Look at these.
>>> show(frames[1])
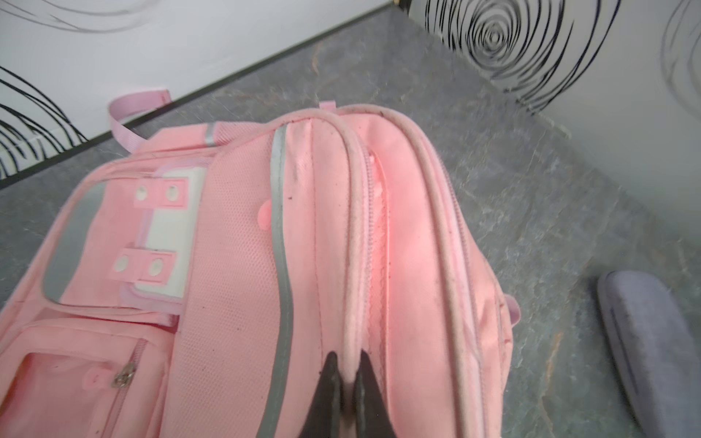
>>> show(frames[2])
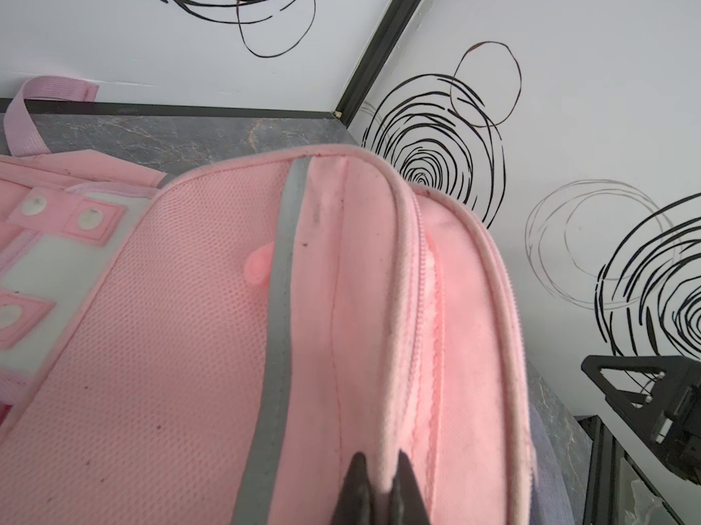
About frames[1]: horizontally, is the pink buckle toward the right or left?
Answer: left
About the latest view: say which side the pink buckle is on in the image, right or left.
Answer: left
